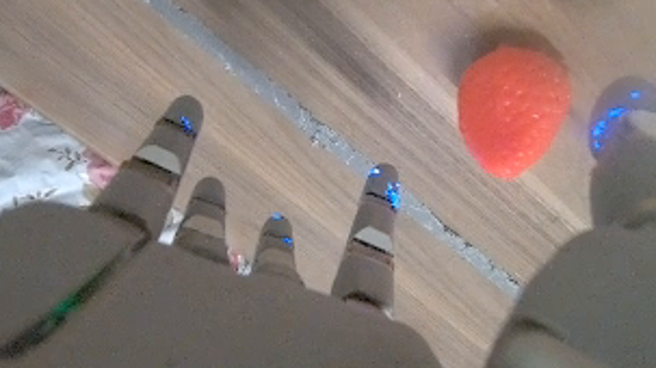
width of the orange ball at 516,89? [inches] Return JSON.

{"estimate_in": 1.4}

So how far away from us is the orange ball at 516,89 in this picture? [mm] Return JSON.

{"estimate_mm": 169}

